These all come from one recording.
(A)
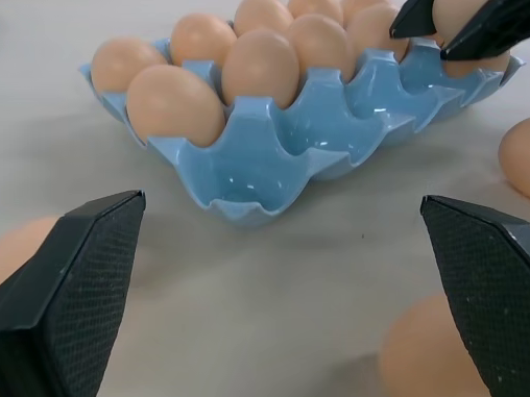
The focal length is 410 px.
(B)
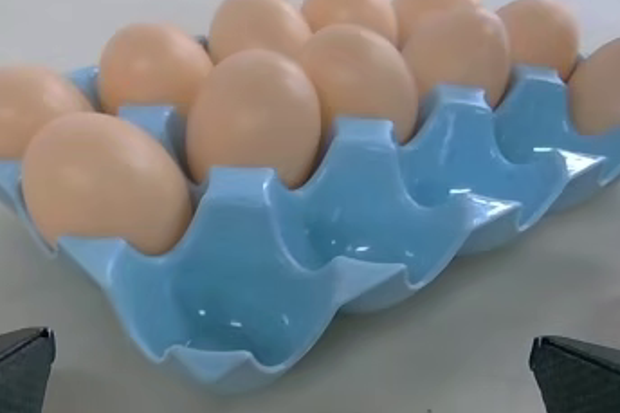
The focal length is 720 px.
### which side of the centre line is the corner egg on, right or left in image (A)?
left

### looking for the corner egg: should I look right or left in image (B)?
left

